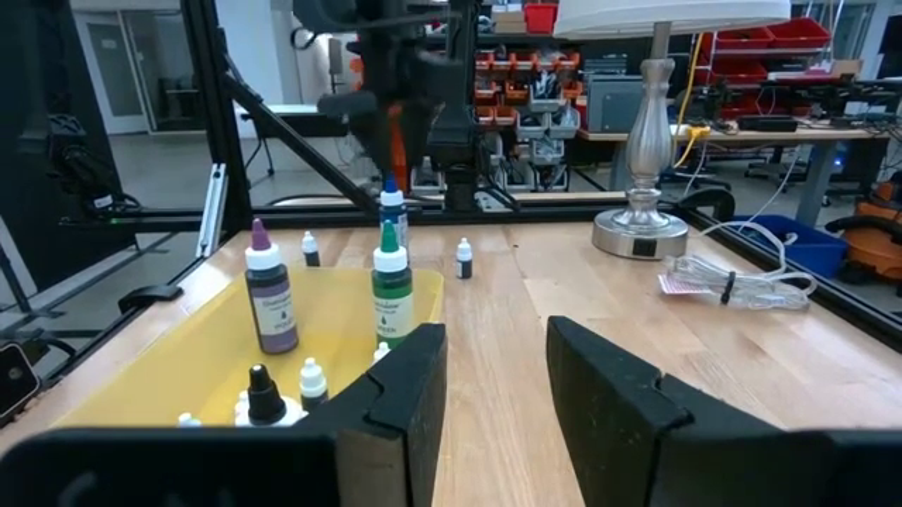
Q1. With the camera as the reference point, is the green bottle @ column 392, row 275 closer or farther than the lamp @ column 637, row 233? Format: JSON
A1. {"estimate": "closer"}

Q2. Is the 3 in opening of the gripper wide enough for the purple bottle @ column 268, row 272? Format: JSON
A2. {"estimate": true}

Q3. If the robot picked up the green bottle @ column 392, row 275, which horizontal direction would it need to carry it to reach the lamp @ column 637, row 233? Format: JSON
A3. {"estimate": "right"}

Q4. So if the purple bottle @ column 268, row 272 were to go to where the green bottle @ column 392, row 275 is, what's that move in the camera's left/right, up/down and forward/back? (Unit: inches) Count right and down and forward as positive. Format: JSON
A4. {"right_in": 4.1, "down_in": 0.1, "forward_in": -0.4}

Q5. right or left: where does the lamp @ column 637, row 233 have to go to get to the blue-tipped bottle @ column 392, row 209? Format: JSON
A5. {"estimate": "left"}

